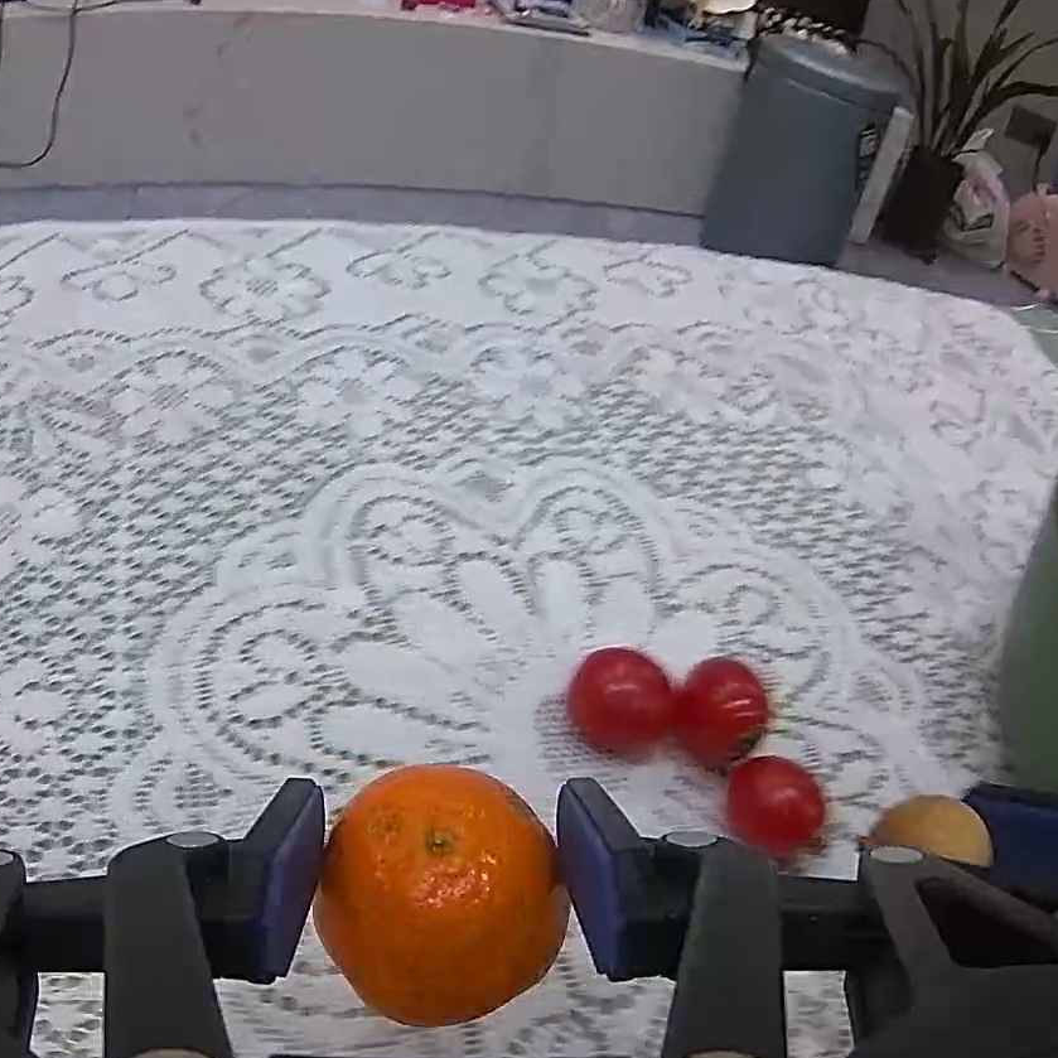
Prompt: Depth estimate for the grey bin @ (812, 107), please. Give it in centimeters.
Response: 126.7 centimeters

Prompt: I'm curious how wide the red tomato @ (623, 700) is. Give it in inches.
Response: 1.2 inches

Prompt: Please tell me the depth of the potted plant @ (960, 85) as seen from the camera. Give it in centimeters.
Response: 153.4 centimeters

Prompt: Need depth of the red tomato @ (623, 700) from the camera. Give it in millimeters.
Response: 260 millimeters

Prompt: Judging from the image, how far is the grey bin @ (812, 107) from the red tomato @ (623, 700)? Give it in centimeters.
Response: 137.0 centimeters

